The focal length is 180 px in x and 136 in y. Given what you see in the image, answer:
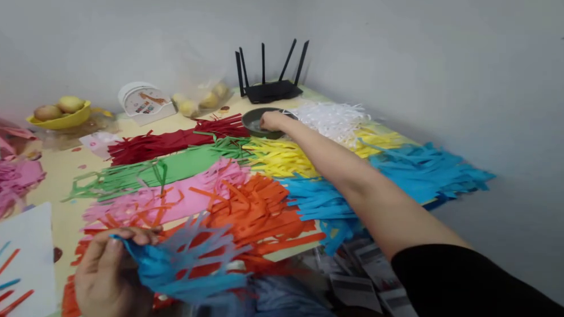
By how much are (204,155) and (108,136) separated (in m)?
0.382

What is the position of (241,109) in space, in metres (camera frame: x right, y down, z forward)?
(-0.150, -0.251, 0.675)

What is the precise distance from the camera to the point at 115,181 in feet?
1.277

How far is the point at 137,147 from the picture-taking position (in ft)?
1.480

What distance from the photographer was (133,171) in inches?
16.25

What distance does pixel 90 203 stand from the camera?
341 mm

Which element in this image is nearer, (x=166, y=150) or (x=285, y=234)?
(x=285, y=234)

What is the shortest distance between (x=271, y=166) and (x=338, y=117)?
0.286 m

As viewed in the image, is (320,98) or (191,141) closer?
(191,141)

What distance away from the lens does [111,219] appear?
1.023 feet

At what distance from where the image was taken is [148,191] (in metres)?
0.381

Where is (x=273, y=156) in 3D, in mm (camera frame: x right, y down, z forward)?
(-23, -7, 482)

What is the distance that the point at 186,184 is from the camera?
1.374 ft

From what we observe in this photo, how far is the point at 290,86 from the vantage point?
787mm

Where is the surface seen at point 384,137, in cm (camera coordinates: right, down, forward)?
(25.4, -7.5, 57.5)

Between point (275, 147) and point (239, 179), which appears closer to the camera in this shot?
point (239, 179)

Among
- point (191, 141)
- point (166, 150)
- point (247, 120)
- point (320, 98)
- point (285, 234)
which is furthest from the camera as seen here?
point (320, 98)

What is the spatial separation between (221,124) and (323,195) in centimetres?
40.1

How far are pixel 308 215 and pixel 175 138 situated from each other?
47.0cm

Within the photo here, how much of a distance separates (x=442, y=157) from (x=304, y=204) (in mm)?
392

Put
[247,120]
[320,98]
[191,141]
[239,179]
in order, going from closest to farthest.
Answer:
[239,179]
[191,141]
[247,120]
[320,98]

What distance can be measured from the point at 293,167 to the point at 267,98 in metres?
0.433

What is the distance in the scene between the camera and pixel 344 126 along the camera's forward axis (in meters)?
0.596
